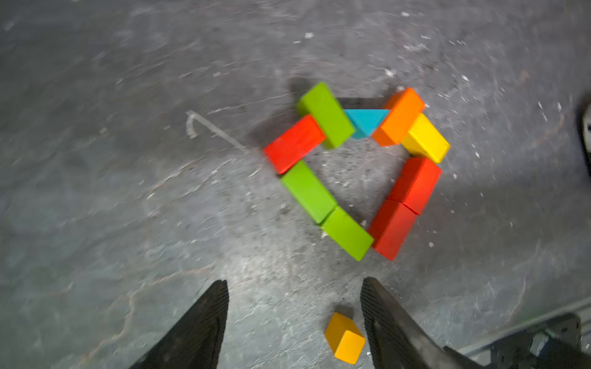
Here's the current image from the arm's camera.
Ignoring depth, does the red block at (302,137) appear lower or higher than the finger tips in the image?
higher
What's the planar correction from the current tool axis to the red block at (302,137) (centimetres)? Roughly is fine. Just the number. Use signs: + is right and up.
[+1, +3]
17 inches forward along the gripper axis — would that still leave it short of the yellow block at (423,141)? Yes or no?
no
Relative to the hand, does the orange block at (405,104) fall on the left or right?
right
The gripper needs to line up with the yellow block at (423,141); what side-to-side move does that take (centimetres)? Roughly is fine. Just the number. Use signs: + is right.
+15
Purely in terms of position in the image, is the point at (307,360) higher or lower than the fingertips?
lower
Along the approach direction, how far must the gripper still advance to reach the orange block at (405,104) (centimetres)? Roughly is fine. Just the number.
18
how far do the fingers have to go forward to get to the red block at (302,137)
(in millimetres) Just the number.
138
